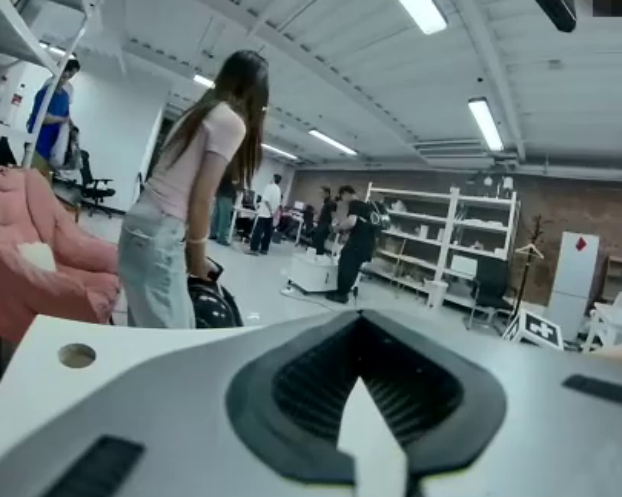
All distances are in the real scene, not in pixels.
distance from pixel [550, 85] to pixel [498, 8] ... 3.9 ft
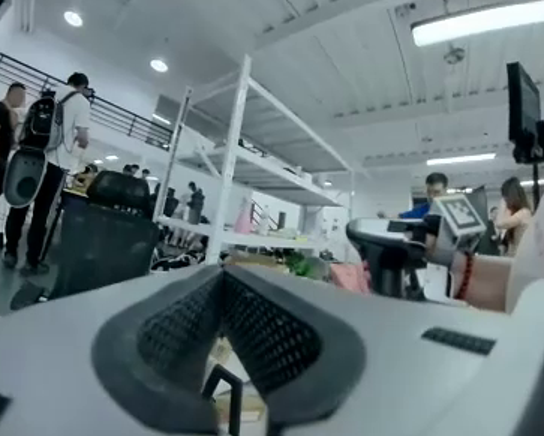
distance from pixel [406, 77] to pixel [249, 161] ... 8.0 ft
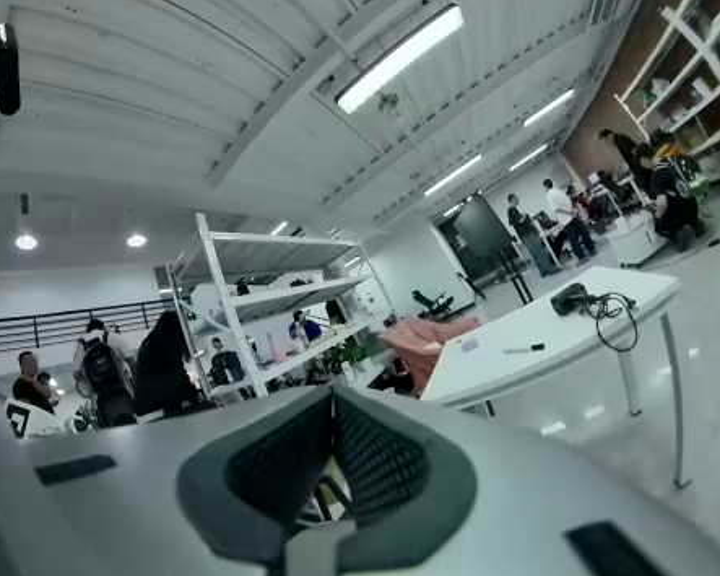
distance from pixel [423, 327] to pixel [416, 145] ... 7.5 ft
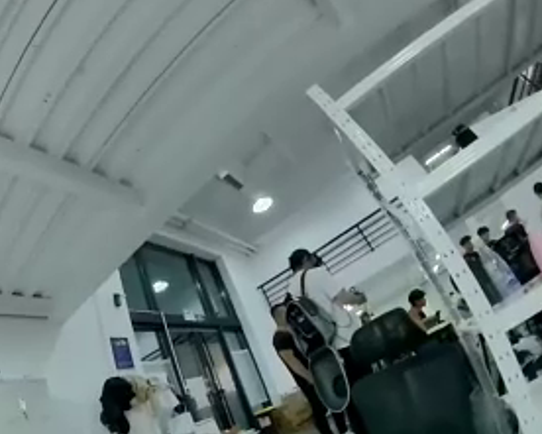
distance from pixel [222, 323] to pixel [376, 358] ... 17.5 ft
